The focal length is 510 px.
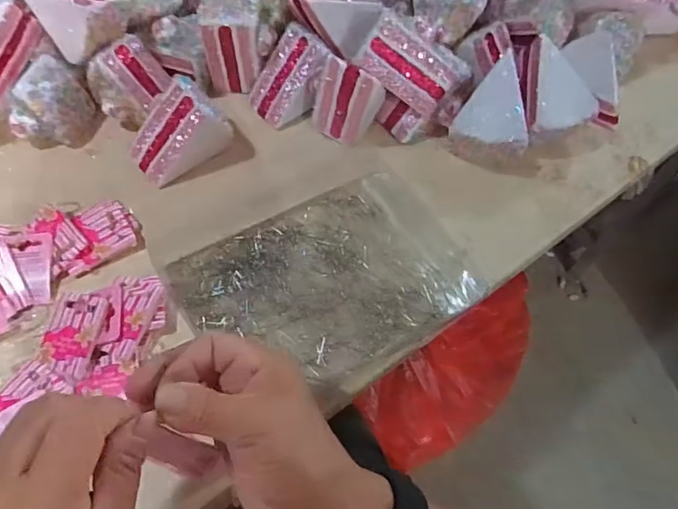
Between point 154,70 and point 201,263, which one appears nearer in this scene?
point 201,263

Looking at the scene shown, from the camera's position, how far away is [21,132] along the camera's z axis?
0.481 meters

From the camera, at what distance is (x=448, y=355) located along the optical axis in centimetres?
110.9

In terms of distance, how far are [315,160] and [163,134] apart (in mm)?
145

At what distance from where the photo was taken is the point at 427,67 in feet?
1.541

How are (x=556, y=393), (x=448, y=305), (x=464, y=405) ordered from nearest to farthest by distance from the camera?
(x=448, y=305) → (x=464, y=405) → (x=556, y=393)

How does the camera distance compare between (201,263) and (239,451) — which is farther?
(201,263)

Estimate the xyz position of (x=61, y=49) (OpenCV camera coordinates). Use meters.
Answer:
(-0.258, -0.189, 0.474)

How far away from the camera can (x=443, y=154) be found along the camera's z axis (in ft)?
1.734

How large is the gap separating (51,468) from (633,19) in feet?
2.179

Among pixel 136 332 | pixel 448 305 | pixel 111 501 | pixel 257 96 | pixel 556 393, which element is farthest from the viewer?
pixel 556 393

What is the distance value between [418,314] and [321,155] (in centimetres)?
19.4

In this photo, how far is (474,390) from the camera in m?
1.193

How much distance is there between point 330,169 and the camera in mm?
503

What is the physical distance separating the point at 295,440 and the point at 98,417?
89 mm

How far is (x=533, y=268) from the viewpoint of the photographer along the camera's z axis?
5.836ft

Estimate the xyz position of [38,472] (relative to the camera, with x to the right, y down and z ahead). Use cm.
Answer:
(-11.7, 8.5, 19.0)

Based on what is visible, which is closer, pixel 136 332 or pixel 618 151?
pixel 136 332

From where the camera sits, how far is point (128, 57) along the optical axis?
1.585 feet

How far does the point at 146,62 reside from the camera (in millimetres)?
499

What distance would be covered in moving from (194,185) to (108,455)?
30.6 cm

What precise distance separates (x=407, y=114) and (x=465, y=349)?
73.1cm

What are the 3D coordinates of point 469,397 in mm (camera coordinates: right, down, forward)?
(307, 340, 1194)
